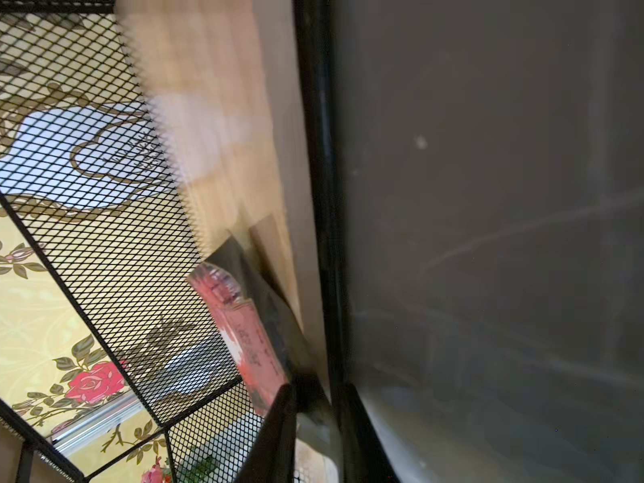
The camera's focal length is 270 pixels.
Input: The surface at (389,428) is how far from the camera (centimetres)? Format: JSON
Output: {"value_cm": 8.7}
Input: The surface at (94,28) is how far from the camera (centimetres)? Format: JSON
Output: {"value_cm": 26.6}
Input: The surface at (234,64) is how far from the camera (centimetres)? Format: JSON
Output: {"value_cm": 7.1}
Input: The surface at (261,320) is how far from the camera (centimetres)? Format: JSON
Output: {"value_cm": 9.6}
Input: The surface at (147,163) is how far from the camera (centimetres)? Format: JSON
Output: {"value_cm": 36.7}
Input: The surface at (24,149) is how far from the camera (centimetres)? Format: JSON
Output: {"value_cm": 28.3}
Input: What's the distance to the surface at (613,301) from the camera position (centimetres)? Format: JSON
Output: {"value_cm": 3.3}
